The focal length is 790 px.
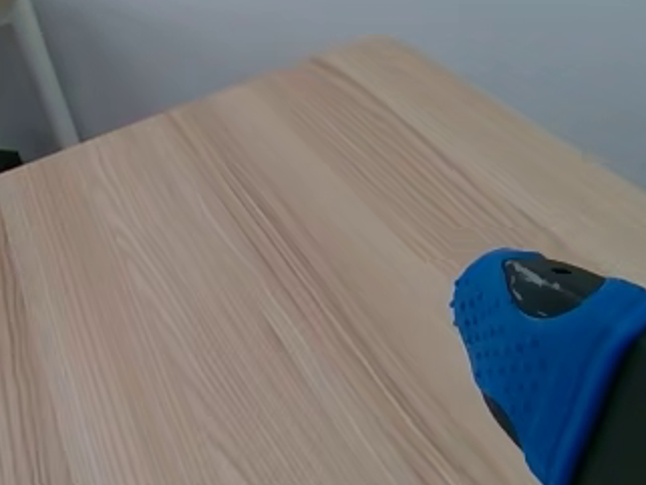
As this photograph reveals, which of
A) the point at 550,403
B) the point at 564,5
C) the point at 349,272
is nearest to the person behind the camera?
the point at 550,403

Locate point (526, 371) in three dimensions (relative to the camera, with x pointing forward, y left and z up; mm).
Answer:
(102, -25, -16)

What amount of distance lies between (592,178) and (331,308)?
0.205 m

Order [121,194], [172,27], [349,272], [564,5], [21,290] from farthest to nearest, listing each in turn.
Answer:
[172,27]
[564,5]
[121,194]
[21,290]
[349,272]

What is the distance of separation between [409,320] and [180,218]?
20.7 cm

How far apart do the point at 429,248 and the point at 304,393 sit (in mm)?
138

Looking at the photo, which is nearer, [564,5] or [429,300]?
[429,300]

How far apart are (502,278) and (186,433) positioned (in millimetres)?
353

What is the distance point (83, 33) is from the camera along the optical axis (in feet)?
4.360

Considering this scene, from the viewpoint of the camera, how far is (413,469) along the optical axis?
0.394m

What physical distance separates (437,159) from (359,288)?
0.147 meters

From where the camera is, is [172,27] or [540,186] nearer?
[540,186]

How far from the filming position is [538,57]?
0.943 metres

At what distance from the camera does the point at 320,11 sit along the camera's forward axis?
3.498 feet

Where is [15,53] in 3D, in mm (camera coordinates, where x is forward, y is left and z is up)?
(1421, 576, 357)

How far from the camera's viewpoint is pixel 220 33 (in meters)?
1.179

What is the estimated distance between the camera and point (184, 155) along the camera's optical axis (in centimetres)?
66.1

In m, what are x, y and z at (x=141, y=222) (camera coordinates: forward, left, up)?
(0.593, 0.139, 0.016)

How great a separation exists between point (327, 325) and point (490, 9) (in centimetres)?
58.8

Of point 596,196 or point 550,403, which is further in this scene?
point 596,196

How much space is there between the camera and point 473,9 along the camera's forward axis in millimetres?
949

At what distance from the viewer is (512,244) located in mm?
516

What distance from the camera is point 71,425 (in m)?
0.442
